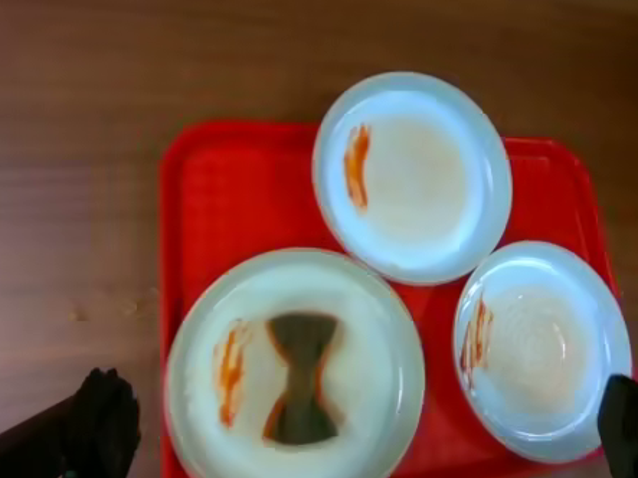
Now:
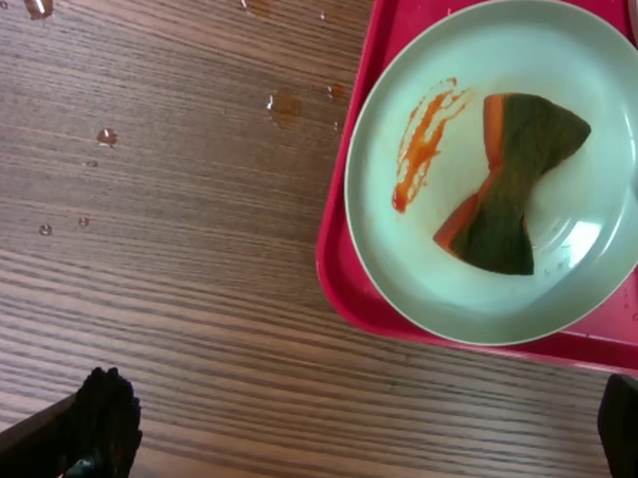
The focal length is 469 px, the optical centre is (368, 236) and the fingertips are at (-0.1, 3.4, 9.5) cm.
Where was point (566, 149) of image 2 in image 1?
[326, 338]
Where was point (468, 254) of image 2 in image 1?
[286, 439]
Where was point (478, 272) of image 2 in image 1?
[310, 450]
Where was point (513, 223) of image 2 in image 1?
[307, 404]
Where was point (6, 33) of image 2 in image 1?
out of view
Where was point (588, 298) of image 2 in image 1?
[400, 444]
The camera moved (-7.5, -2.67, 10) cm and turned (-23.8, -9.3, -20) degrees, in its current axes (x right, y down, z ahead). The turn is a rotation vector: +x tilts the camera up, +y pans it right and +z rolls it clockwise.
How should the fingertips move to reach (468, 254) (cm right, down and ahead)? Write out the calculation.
Same point in image 1: (286, 439)
Lens distortion: small
Corrected for the turn = (286, 439) rotated by (23.8, 9.3, 20) degrees = (340, 211)
Disparity in x = 340 - 468 = -128 px
Pixels from centre = 340 - 368 = -28 px
Depth = (focal length * move right - pixels from centre * move ahead) / disparity = (469 * (-7.5) - (-28) * 10) / (-128) = (-3517.5 - (-280)) / (-128) = -3237.5 / (-128) = 25.3 cm
Right of the camera = (x - centre x) * depth / focal length = (468 - 368) * 25.3 / 469 = 5.4 cm
Down from the camera = (y - centre y) * depth / focal length = (254 - 236) * 25.3 / 469 = 1.0 cm
Offset = (right, down, depth) - fingertips = (5.4, 1.0, 25.3) - (-0.1, 3.4, 9.5) = (5.5, -2.4, 15.8) cm
Would closing now pinch that exact spot? no
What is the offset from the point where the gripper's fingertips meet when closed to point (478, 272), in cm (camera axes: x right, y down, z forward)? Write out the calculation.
Same point in image 1: (310, 450)
Lens distortion: small
Corrected for the turn = (310, 450) rotated by (23.8, 9.3, 20) degrees = (357, 228)
Disparity in x = 357 - 478 = -121 px
Pixels from centre = 357 - 368 = -11 px
Depth = (focal length * move right - pixels from centre * move ahead) / disparity = (469 * (-7.5) - (-11) * 10) / (-121) = (-3517.5 - (-110)) / (-121) = -3407.5 / (-121) = 28.2 cm
Right of the camera = (x - centre x) * depth / focal length = (478 - 368) * 28.2 / 469 = 6.6 cm
Down from the camera = (y - centre y) * depth / focal length = (272 - 236) * 28.2 / 469 = 2.2 cm
Offset = (right, down, depth) - fingertips = (6.6, 2.2, 28.2) - (-0.1, 3.4, 9.5) = (6.7, -1.2, 18.7) cm
Would closing now pinch that exact spot? no
